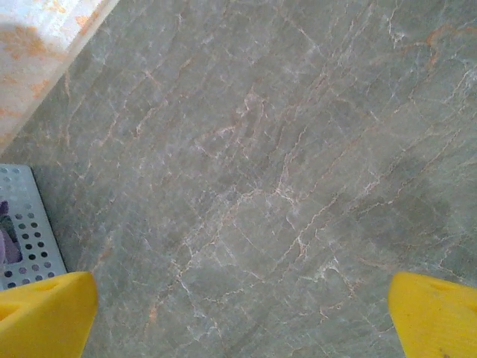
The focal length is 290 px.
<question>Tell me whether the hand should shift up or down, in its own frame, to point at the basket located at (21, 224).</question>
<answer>The gripper should go down.</answer>
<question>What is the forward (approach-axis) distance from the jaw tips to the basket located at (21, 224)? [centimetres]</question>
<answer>About 25.0 centimetres, forward only.</answer>
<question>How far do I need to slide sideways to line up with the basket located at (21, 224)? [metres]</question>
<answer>Roughly 0.294 metres to the left.</answer>
